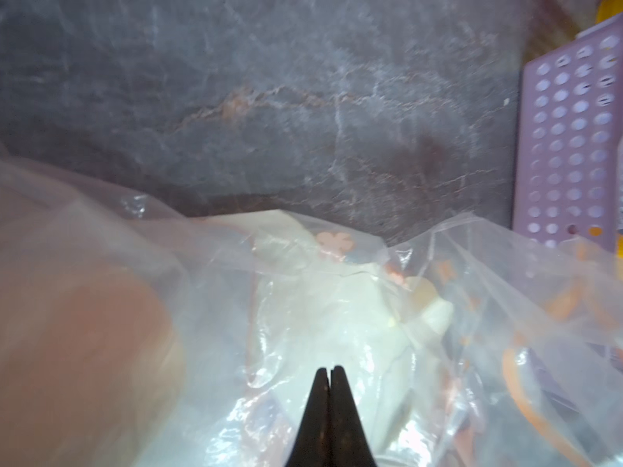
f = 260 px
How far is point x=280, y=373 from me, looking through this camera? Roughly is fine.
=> 6 in
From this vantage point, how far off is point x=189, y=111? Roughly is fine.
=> 5 in
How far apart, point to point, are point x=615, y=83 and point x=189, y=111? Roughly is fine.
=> 13 in
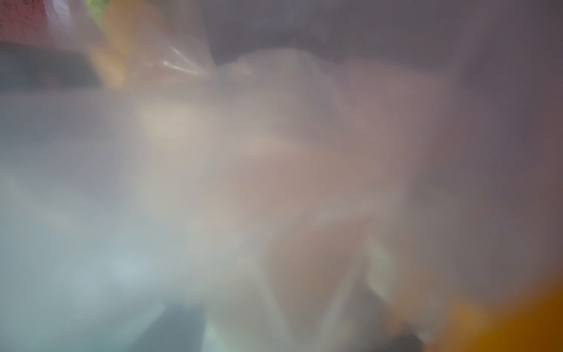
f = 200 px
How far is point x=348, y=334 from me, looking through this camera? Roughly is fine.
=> 4 in
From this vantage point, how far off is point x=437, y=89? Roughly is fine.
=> 4 in
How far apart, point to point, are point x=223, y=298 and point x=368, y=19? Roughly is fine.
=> 7 in
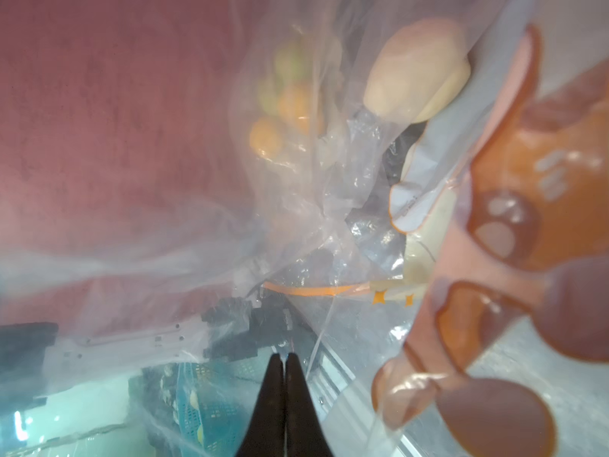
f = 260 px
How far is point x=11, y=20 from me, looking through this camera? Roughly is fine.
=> 15 in
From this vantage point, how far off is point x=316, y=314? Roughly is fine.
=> 16 in
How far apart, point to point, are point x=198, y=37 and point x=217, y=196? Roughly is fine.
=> 13 in
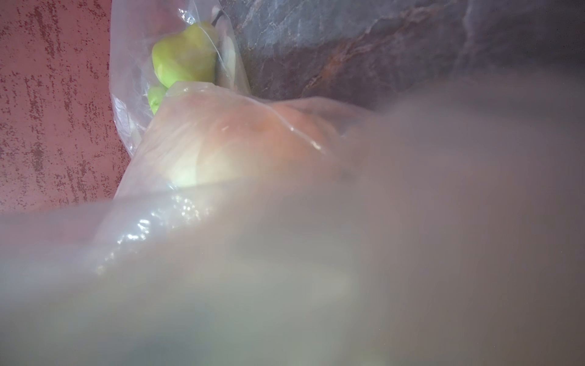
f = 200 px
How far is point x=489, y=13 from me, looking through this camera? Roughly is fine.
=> 3 in
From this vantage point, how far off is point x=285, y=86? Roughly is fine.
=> 6 in
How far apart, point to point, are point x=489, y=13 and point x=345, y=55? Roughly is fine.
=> 2 in
